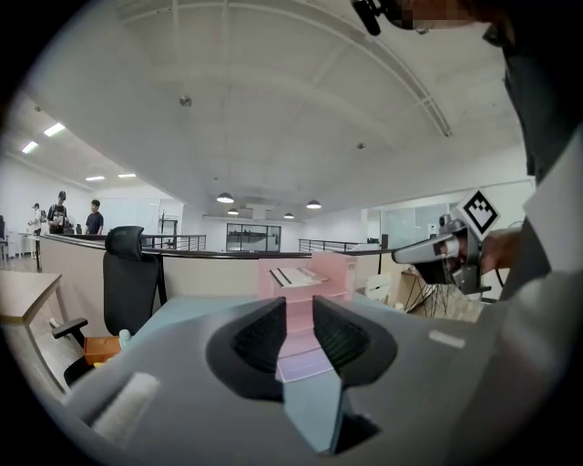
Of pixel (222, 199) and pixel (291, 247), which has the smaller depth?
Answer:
pixel (222, 199)
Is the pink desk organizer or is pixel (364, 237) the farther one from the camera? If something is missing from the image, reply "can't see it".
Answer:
pixel (364, 237)
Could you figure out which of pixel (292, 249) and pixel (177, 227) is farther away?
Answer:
pixel (292, 249)
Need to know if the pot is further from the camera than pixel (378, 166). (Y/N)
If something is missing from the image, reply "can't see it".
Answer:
can't see it
